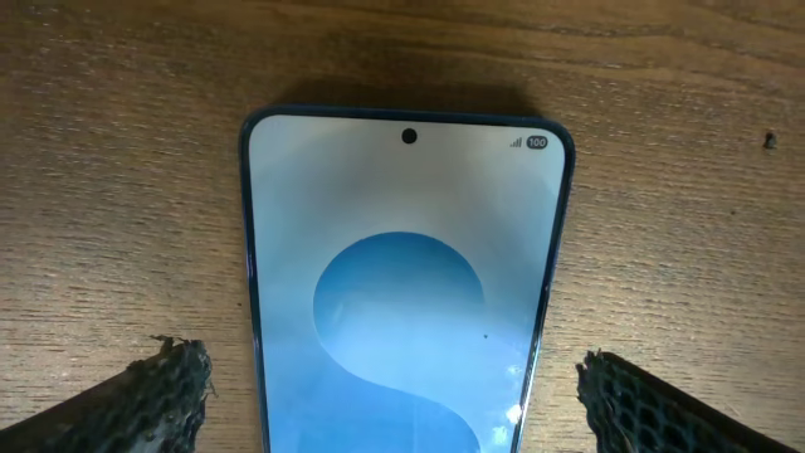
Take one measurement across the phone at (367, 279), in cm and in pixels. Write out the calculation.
Physical span ≈ 7.6 cm
Opposite edges: (248, 279), (550, 279)
Apparent span = 550 - 248 = 302 px
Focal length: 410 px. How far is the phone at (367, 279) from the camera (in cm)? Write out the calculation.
Depth = focal length * physical span / apparent span = 410 * 7.6 / 302 = 10.3 cm
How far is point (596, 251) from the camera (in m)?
0.114
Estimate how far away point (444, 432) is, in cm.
12.0
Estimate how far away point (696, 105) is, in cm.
10.2
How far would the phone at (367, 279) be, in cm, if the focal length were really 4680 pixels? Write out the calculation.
Depth = focal length * physical span / apparent span = 4680 * 7.6 / 302 = 117.8 cm
